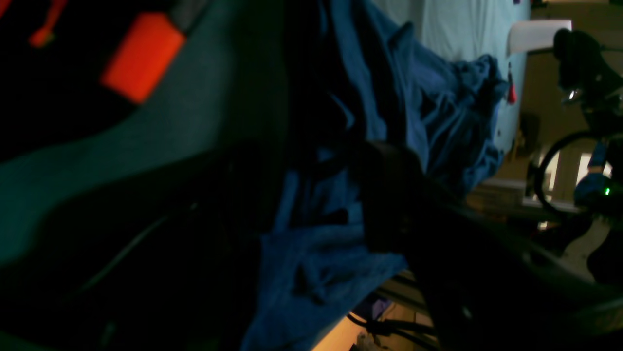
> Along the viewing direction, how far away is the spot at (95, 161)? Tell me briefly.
Close to 7 cm.
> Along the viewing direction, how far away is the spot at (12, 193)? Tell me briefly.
Close to 6 cm.
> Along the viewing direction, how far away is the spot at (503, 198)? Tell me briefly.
Close to 93 cm.
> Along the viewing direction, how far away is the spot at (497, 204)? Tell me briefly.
Close to 95 cm.
